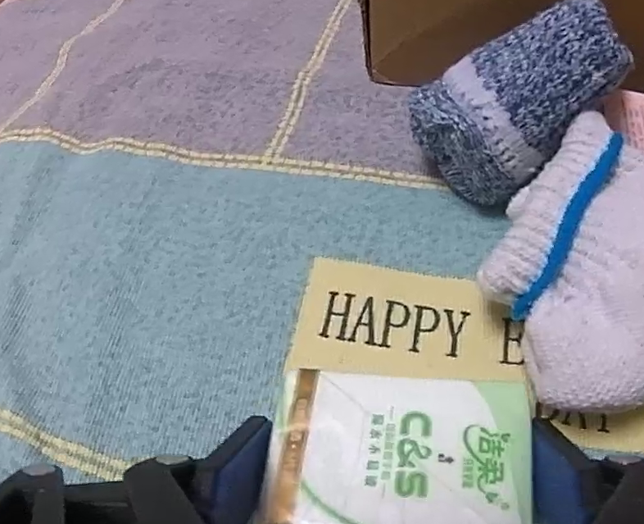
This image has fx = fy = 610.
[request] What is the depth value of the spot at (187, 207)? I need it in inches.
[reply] 8.8 in.
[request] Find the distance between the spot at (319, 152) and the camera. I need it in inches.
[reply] 9.3 in.
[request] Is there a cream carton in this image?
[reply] Nope.
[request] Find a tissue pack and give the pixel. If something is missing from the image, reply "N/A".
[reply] (400, 464)
